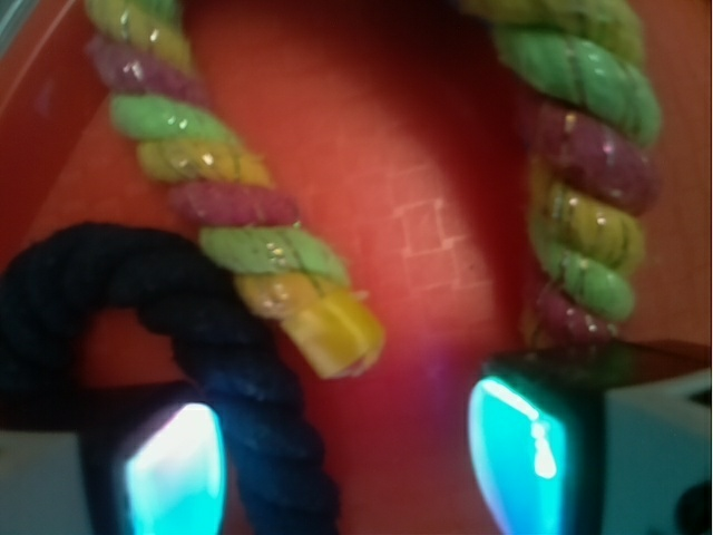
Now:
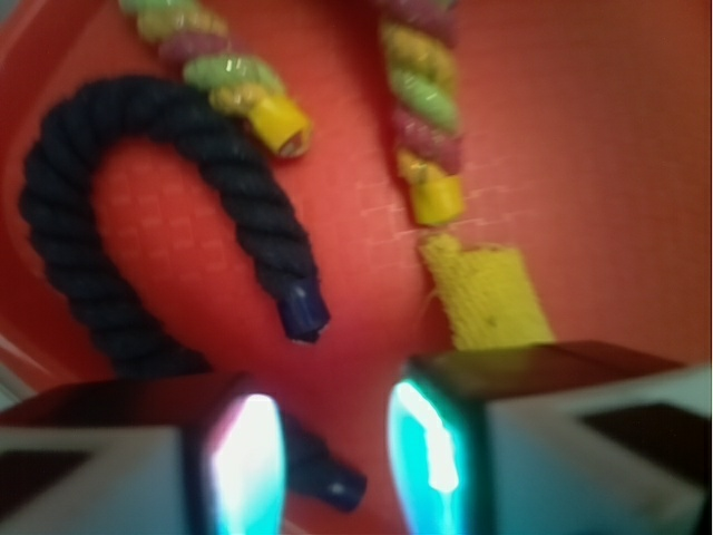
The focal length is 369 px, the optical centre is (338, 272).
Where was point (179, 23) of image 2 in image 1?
moved
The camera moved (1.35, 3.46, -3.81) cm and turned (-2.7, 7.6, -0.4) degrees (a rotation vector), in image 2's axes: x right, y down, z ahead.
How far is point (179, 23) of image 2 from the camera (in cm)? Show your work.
Same point in image 1: it moved, so can't triangulate
Estimated depth ≈ 9.8 cm
